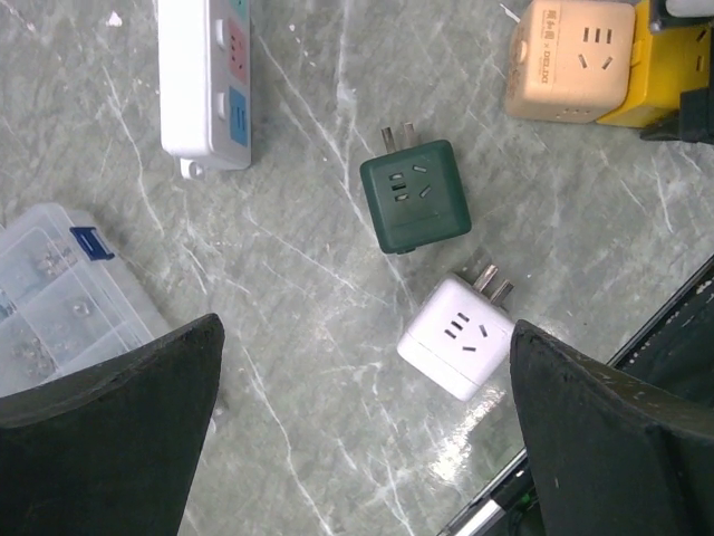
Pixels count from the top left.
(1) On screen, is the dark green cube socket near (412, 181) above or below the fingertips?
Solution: above
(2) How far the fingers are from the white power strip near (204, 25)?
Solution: 22 cm
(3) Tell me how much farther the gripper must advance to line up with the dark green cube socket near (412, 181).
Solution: 14 cm
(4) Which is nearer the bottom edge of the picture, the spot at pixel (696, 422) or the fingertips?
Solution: the spot at pixel (696, 422)
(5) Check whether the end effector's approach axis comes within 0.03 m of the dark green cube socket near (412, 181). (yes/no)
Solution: no
